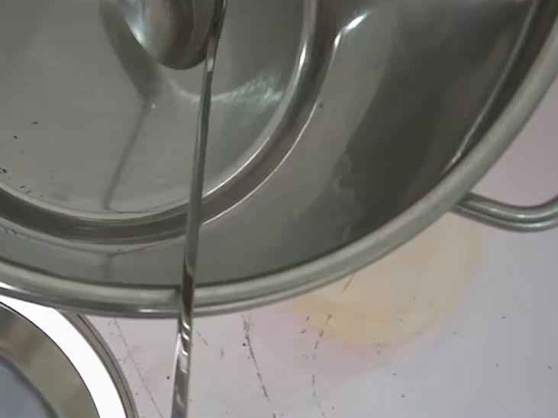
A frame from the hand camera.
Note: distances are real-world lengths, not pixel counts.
Input: Pixel column 228, row 101 to pixel column 244, row 57, how far?
Output: Around 26 mm.
Input: Along the viewing direction, how far away is pixel column 159, row 101?
Output: 289 mm from the camera.
Input: What distance is pixel column 244, row 57 from the camera at?
Output: It's roughly 307 mm from the lens.
Input: Depth reading at pixel column 417, row 297?
Output: Estimated at 365 mm.
Input: How far is pixel column 410, row 186 from where the picture was taken?
Output: 172 mm, roughly.
Input: I'd like the distance from the camera to pixel column 264, row 169.
Output: Its depth is about 307 mm.
Input: Depth of pixel column 75, row 373 from the viewer?
Output: Maybe 269 mm.
Input: Would you say pixel column 228, row 101 sits under 800 mm away from the camera? Reply YES or NO.
Output: YES
